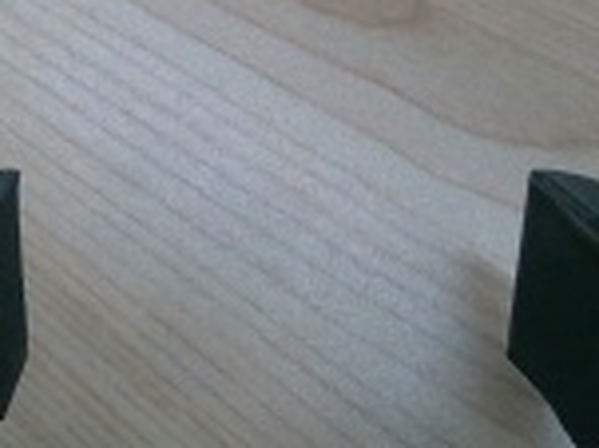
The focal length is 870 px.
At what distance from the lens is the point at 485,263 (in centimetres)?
12.4

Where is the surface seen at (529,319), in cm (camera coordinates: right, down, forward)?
(2.5, 1.1, 10.2)

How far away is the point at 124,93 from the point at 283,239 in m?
0.034

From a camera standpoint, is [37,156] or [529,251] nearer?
[529,251]

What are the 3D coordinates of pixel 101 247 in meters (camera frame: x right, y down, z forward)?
(-0.029, 0.003, 0.125)

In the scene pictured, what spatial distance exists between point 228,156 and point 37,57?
0.117ft

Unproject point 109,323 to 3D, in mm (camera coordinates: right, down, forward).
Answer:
(-28, 14, 122)

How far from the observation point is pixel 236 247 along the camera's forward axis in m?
0.125

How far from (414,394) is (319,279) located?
2.0cm

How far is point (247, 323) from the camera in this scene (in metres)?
0.122

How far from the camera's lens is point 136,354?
121 millimetres

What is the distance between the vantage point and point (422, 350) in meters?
0.121

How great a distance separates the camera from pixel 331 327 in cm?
12.2

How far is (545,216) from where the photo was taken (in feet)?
0.306

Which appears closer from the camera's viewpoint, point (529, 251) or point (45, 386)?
point (529, 251)

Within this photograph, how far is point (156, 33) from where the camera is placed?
13.5 centimetres

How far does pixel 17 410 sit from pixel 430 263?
0.062m

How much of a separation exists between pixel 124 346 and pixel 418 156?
51 mm

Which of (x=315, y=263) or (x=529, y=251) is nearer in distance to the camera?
(x=529, y=251)

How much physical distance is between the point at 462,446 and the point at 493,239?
0.029m

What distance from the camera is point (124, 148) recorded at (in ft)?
0.425
